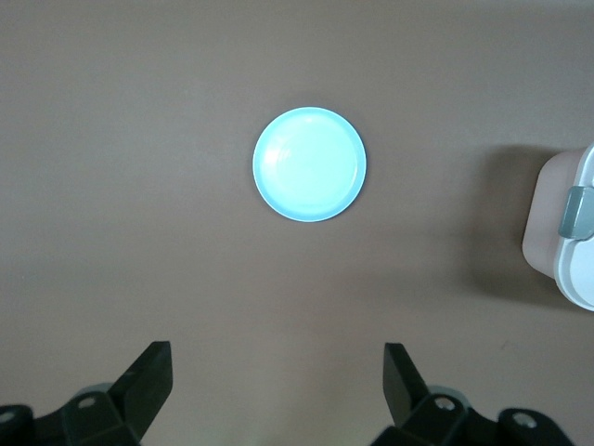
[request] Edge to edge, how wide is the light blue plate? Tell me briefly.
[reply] The light blue plate measures 18 cm across.
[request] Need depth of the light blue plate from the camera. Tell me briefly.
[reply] The distance between the lens and the light blue plate is 60 cm.
